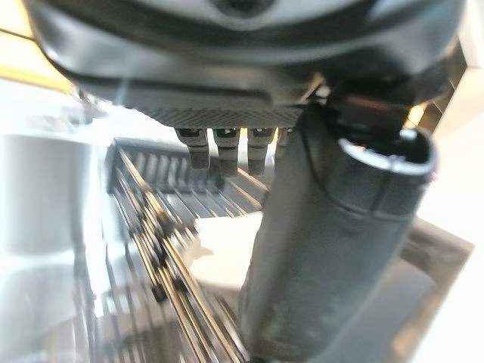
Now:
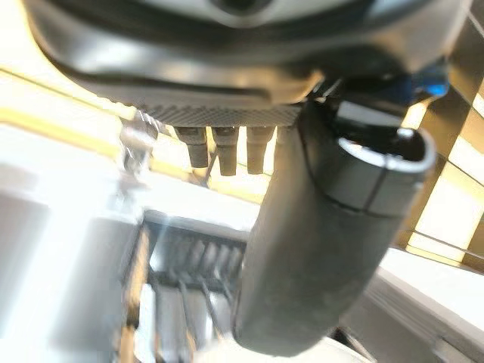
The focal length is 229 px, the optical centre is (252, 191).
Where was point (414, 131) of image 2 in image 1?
on the gripper
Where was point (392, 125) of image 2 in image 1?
on the gripper
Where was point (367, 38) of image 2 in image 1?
on the gripper
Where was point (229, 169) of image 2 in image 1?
on the gripper
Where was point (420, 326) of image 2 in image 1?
hidden
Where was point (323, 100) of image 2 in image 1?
on the gripper
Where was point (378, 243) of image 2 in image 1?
on the gripper
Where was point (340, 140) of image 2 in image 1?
on the gripper
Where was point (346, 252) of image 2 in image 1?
on the gripper
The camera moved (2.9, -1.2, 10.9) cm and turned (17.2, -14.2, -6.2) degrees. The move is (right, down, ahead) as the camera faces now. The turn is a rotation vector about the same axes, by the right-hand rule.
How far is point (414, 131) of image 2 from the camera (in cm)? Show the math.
Match in image 1: it moves with the camera, so can't triangulate
Depth ≈ 5.4 cm
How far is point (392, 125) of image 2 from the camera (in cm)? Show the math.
Match in image 1: it moves with the camera, so can't triangulate
Depth ≈ 5.0 cm
